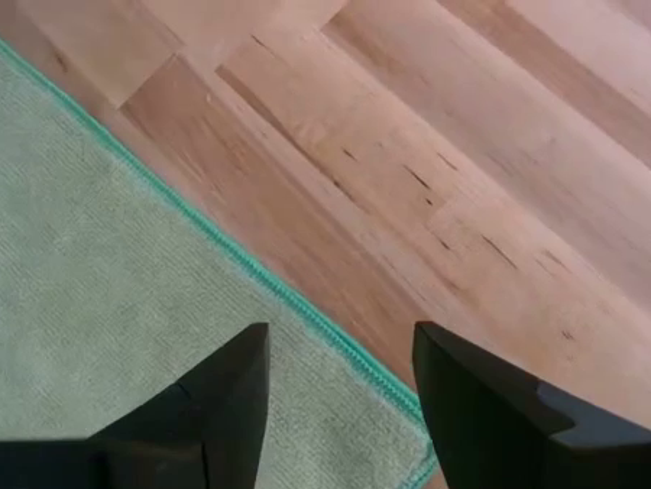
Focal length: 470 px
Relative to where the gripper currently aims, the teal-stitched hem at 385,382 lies 2.3 centimetres right and 5.6 centimetres down.
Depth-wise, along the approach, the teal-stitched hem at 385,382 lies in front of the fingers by 6.5 centimetres.
